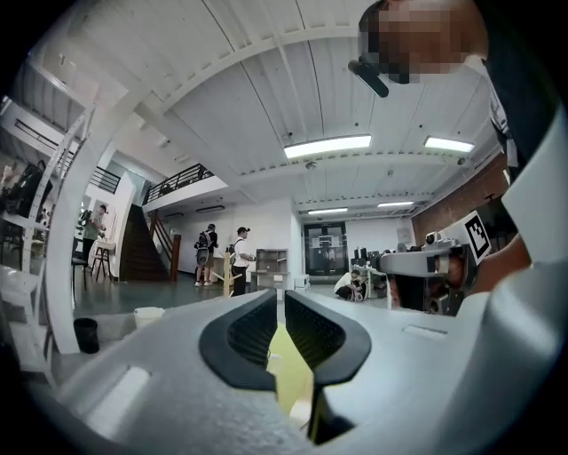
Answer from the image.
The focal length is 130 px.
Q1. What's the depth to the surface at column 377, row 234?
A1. 519 cm.

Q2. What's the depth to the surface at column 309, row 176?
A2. 313 cm.

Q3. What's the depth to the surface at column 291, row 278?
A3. 359 cm.

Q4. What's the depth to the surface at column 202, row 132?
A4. 180 cm.

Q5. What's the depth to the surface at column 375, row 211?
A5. 511 cm.

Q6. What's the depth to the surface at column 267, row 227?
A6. 399 cm.

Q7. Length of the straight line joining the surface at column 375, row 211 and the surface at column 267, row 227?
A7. 467 cm.

